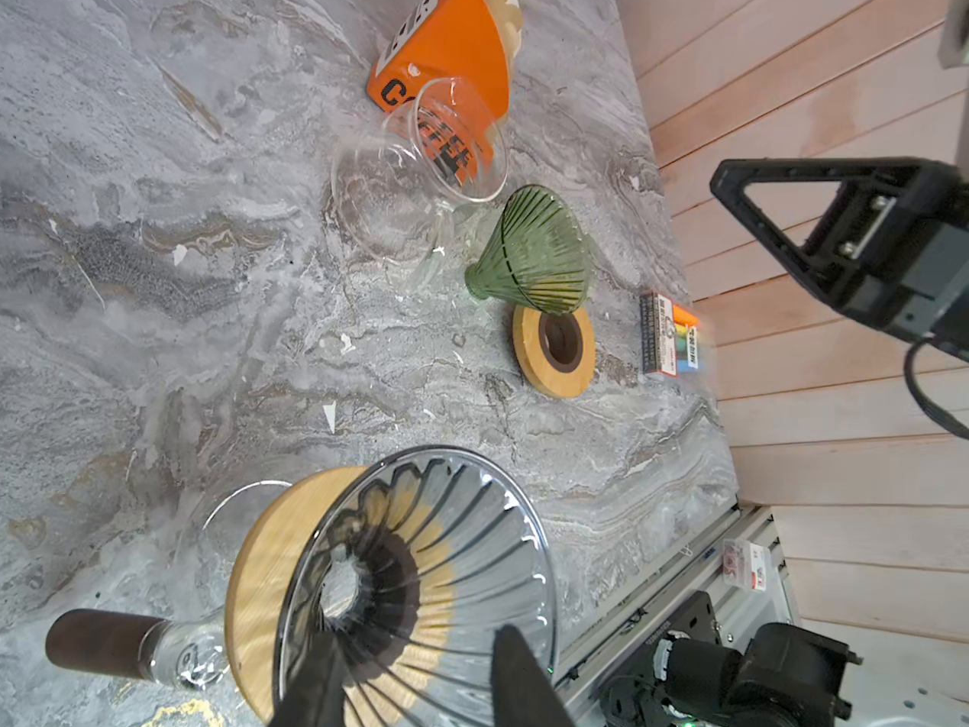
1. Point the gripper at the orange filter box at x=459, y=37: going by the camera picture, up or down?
up
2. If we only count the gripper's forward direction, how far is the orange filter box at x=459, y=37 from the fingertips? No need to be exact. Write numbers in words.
three hundred forty-nine millimetres
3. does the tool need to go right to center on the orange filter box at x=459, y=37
yes
